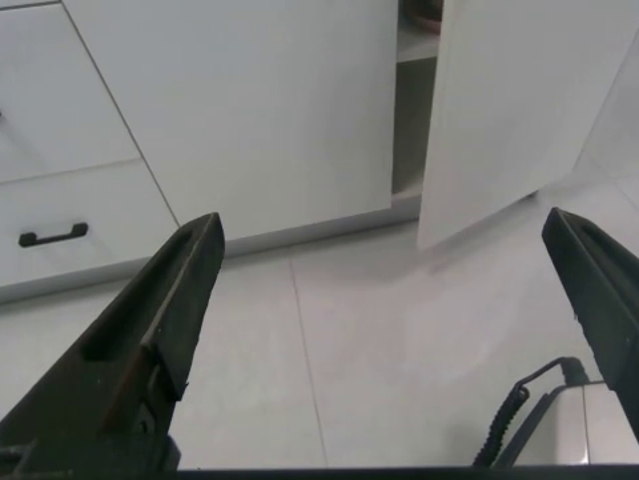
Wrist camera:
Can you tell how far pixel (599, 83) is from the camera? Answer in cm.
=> 69.1
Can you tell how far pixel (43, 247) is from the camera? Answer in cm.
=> 73.8
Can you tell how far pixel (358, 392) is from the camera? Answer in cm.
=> 71.6
